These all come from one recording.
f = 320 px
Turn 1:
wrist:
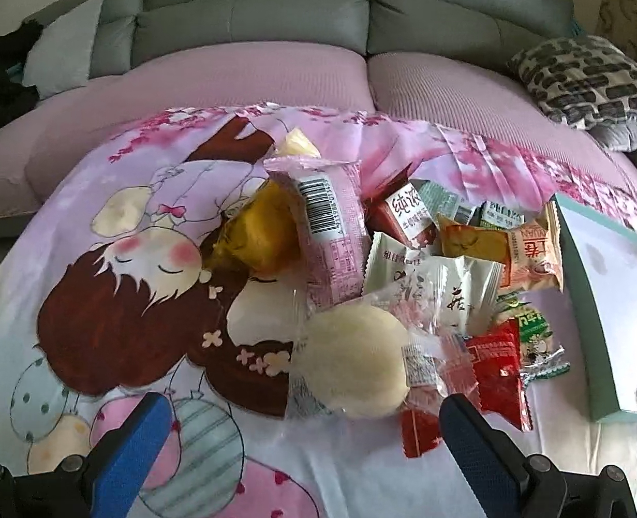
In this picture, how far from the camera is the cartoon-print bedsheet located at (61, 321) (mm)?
Approx. 176 mm

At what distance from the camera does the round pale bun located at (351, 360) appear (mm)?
Approx. 129 mm

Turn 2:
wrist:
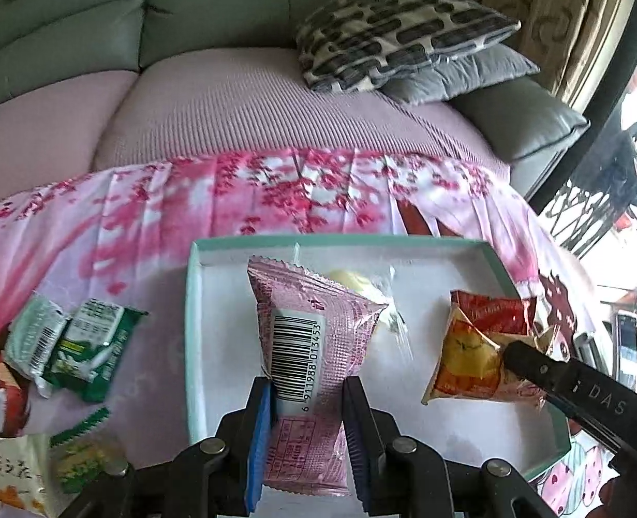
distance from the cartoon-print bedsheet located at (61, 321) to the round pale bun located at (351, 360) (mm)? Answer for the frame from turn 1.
Approx. 210 mm

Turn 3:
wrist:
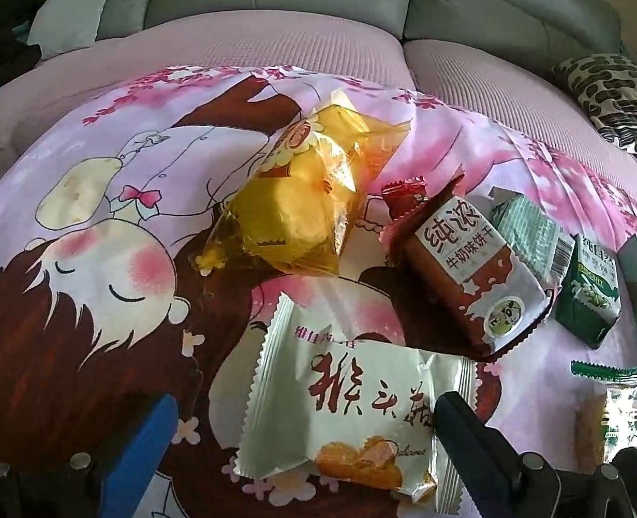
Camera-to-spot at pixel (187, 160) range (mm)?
Approx. 175 mm

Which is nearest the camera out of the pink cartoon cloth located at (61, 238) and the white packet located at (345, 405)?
The white packet

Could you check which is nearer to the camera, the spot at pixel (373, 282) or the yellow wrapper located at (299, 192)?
The yellow wrapper located at (299, 192)

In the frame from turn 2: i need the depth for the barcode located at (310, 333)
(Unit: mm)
Approx. 114 mm

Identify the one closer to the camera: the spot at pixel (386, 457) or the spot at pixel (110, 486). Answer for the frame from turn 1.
The spot at pixel (110, 486)

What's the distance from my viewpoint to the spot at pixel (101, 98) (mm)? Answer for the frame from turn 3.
Approx. 256 mm

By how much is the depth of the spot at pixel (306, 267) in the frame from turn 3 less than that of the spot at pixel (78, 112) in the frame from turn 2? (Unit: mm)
317 mm

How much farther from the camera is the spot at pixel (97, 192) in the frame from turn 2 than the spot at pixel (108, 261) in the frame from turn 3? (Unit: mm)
156 mm

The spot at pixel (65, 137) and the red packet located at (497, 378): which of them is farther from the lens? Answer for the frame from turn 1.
The spot at pixel (65, 137)

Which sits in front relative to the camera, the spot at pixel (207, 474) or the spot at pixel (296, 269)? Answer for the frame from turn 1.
The spot at pixel (207, 474)

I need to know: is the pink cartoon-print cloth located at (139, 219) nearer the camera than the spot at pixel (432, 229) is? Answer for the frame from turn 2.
Yes

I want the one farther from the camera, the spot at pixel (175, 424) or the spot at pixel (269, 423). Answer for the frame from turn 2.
The spot at pixel (175, 424)

